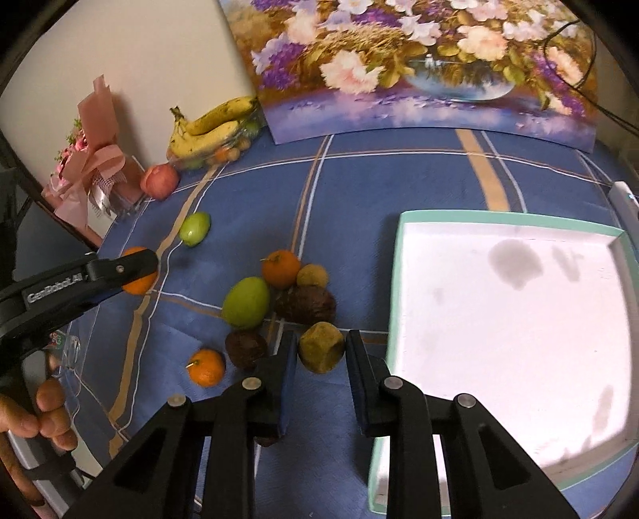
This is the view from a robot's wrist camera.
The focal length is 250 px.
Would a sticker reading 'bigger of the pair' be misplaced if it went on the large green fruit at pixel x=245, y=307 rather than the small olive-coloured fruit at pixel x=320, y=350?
No
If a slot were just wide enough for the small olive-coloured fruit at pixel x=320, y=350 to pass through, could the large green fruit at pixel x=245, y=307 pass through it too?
No
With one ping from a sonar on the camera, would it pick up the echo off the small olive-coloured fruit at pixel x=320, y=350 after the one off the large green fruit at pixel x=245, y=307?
No
